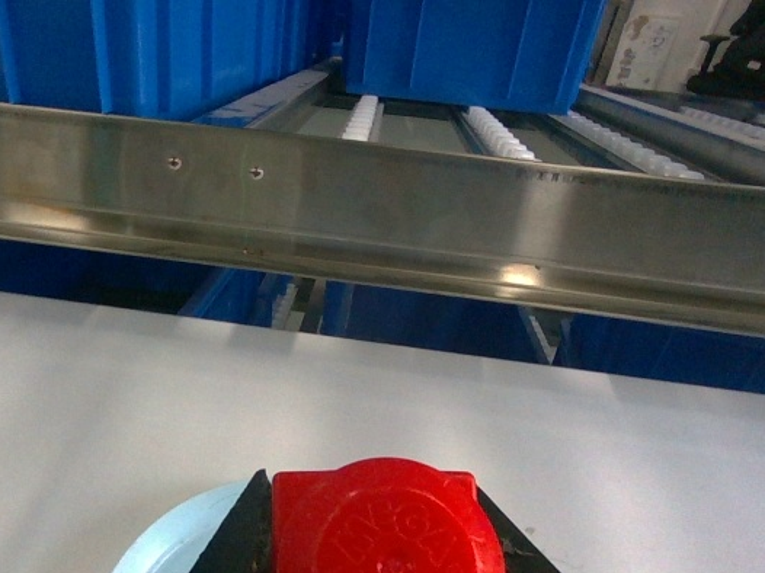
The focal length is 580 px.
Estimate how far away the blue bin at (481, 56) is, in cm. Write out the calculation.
Physical span ≈ 32.5 cm
Edges: (345, 56), (588, 56)
Span in the image = 588 - 345 = 243 px
Distance from the camera = focal length * physical span / span in the image = 580 * 32.5 / 243 = 77.6 cm
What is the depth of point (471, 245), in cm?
40.0
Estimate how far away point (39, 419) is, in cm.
41.4
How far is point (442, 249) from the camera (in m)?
0.404
